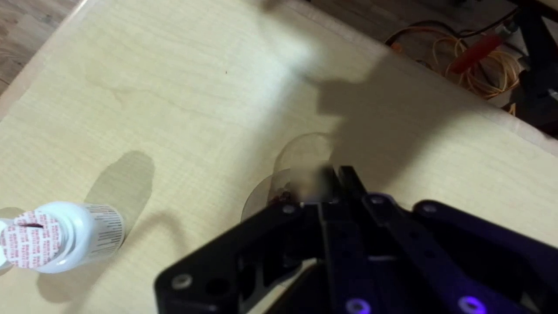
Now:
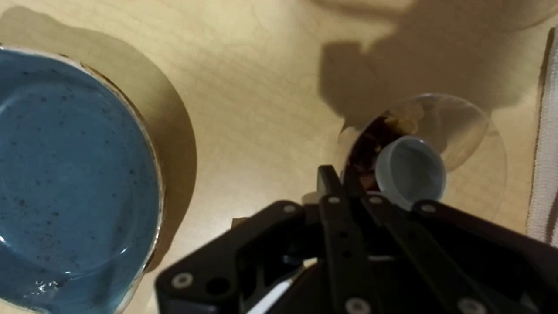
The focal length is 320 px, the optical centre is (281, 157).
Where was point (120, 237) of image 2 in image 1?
out of view
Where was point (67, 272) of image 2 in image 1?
out of view
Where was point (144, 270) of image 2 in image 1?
out of view
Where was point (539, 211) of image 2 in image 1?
out of view
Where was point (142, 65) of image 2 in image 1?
out of view
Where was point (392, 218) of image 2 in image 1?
on the gripper
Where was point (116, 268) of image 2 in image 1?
out of view
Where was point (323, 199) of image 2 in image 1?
on the gripper
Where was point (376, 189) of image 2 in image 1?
moved
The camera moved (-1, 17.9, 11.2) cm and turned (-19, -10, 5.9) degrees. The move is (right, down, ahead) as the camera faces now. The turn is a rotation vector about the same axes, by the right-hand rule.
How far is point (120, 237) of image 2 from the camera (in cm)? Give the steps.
Match in image 1: out of view, so can't triangulate
Estimated depth ~ 24.4 cm
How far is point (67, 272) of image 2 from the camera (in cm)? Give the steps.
Match in image 1: out of view, so can't triangulate
Estimated depth ~ 25.1 cm
